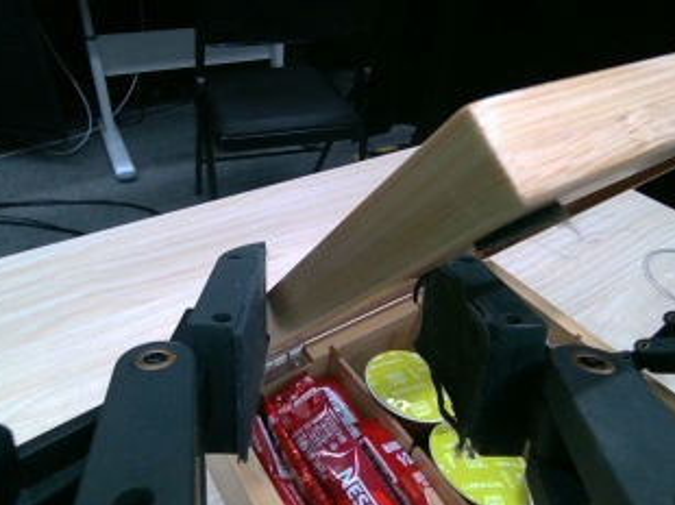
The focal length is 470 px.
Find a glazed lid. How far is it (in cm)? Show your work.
Location: (549, 157)
Opposite edges: (477, 103), (528, 212)
Span in the image = √((528 - 477)² + (212 - 103)²) = 120 px
Physical span ≈ 1.4 cm
Distance = focal length × physical span / span in the image = 470 × 1.4 / 120 = 5.5 cm
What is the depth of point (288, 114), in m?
1.205
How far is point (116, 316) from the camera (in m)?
0.379
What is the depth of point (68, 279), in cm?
40.7
